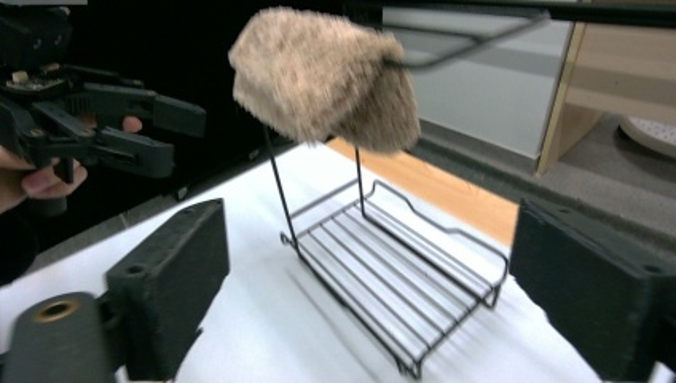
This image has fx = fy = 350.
The real-world distance between the spot at pixel column 636, row 184 and the spot at pixel column 421, row 118 is approximately 3.0 feet.
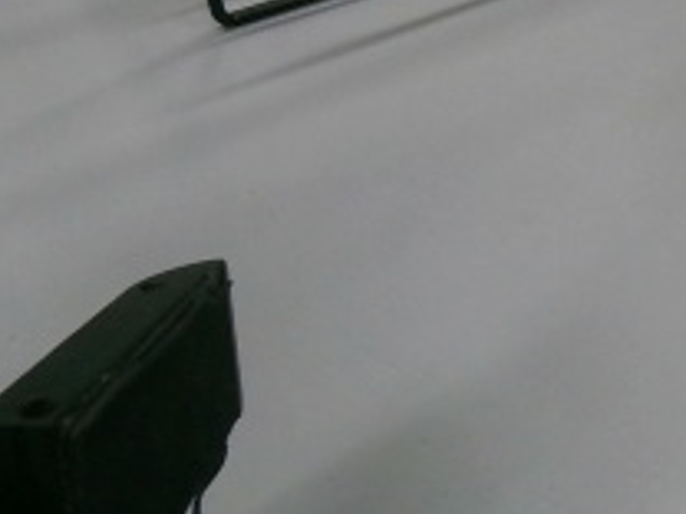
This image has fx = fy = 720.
The real-world distance between the spot at pixel column 331, row 472 and the spot at pixel column 436, row 90 is approximately 0.4 feet.
